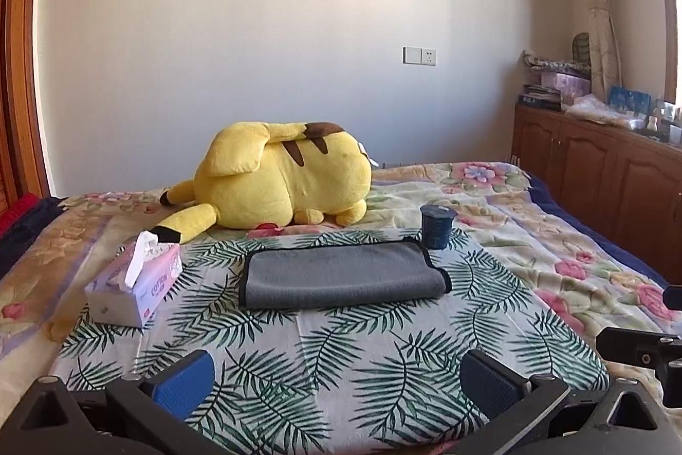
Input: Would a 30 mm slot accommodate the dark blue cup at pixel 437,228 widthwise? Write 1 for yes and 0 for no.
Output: 0
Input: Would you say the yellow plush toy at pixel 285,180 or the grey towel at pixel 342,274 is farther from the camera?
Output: The yellow plush toy
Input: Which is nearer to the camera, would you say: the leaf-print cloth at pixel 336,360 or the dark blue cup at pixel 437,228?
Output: The leaf-print cloth
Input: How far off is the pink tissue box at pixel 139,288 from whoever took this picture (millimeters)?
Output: 427 mm
